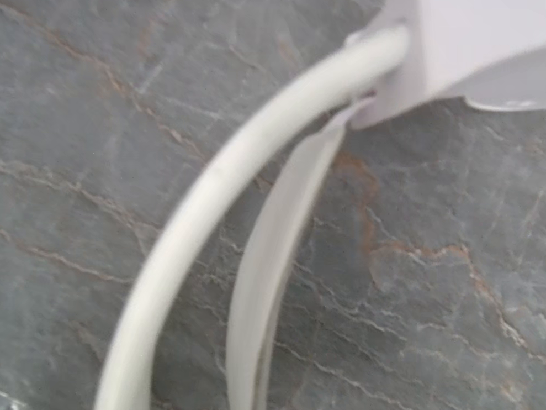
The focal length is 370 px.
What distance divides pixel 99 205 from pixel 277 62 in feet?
0.205

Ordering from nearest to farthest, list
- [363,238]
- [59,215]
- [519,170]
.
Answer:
[59,215]
[363,238]
[519,170]

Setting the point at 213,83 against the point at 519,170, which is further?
the point at 519,170

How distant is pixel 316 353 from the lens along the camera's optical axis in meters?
0.109

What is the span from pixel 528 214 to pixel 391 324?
65mm

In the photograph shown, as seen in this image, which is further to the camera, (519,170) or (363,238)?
(519,170)

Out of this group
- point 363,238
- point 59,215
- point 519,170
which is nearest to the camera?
point 59,215

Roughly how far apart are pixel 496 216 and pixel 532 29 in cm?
7.8

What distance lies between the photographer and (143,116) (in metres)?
0.100

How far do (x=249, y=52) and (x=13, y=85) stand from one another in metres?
0.061

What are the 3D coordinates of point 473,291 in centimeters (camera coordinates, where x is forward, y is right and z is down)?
(12.8, 6.9, 2.9)

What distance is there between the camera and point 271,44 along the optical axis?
11.3 centimetres

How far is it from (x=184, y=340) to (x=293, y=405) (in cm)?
3.8

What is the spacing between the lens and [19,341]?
0.086 metres

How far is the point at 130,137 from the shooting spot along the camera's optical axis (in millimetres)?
99

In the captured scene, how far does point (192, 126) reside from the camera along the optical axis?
10.4 centimetres

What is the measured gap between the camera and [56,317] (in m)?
0.089

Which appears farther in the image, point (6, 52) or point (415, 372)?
point (415, 372)

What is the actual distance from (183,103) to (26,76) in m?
0.038

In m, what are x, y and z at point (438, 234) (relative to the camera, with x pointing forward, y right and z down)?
(0.125, 0.055, 0.010)

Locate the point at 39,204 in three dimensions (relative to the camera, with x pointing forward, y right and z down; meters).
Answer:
(0.091, -0.058, 0.000)

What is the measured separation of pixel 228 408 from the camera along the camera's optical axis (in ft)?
0.325

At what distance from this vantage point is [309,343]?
0.109 m
